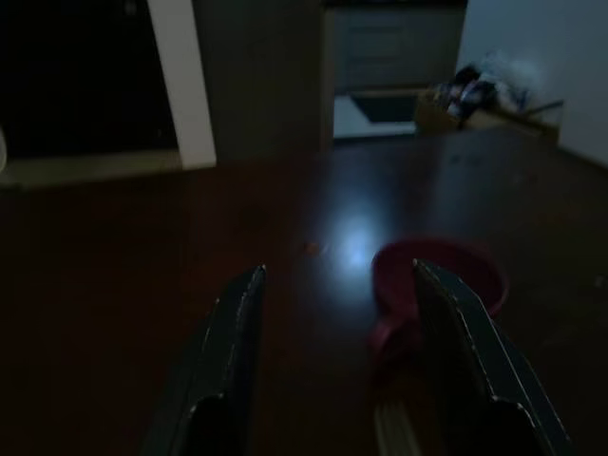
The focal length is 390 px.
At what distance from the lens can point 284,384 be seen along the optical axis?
0.932 ft

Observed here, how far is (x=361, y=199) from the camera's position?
519mm

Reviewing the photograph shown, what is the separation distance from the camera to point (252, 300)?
3.61 inches

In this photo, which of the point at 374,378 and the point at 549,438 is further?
the point at 374,378

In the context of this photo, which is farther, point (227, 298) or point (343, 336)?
point (343, 336)

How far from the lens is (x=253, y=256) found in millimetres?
410

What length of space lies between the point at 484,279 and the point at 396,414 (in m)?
0.125

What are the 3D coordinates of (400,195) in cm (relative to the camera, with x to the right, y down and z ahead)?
(12.6, -4.5, 53.0)

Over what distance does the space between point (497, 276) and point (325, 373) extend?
14.9 centimetres

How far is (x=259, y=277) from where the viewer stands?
0.337 ft

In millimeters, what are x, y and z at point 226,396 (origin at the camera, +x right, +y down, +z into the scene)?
(-14, 28, 67)

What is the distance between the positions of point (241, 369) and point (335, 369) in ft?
0.762

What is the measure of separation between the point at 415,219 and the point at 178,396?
439mm

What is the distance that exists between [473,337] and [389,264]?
26.0 cm

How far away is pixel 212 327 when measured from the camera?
79 millimetres

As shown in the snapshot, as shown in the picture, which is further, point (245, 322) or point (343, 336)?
point (343, 336)

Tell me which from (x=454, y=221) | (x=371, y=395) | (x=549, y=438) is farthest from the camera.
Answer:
(x=454, y=221)

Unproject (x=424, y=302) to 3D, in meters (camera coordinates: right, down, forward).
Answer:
(0.030, 0.019, 0.102)

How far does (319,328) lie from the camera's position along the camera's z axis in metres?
0.327

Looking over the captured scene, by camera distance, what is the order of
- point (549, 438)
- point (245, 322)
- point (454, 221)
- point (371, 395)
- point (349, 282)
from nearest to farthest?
point (549, 438)
point (245, 322)
point (371, 395)
point (349, 282)
point (454, 221)

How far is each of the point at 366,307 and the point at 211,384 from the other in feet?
0.952

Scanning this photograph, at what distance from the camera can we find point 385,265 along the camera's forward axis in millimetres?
328

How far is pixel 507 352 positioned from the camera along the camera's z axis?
2.88 inches
